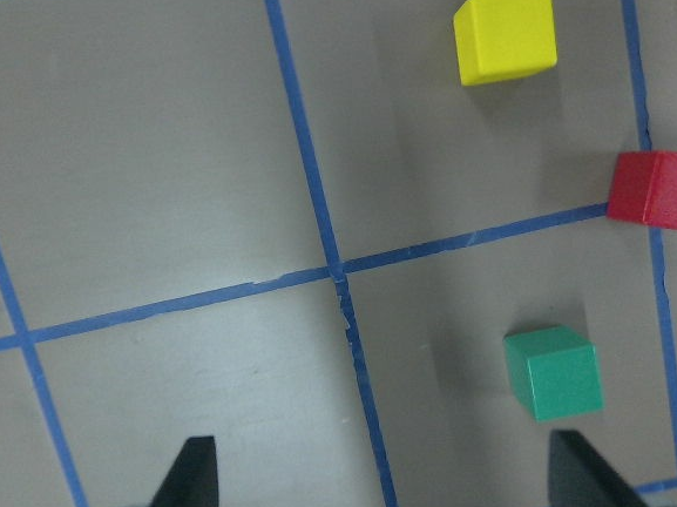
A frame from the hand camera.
The 3D distance between pixel column 279, row 357 and pixel column 164, row 263 comes to 11.2 centimeters.
Relative to the camera, pixel column 288, row 39 sits at a depth of 38.0 centimeters.
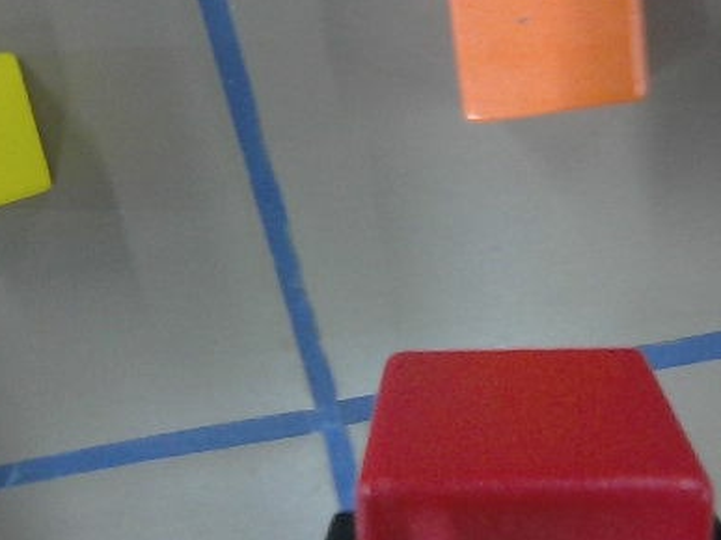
The 3D distance between pixel column 133, row 27 and pixel column 440, row 380 comes to 20.7 centimeters.
Relative to the camera, pixel column 133, row 27 sits at a depth of 30.4 centimeters.
